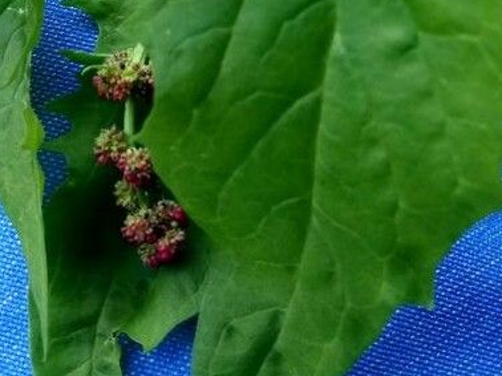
<question>check: width of the red berry cluster at (140, 202) < 20 mm? Return a boolean.</question>
<answer>True</answer>
<question>I want to know how far the red berry cluster at (140, 202) is from the large green leaf at (92, 226). In millimeters, please. Number only.</question>
<answer>11</answer>
<question>depth of the large green leaf at (92, 226)
In millimeters, please. Number only.</question>
<answer>252</answer>
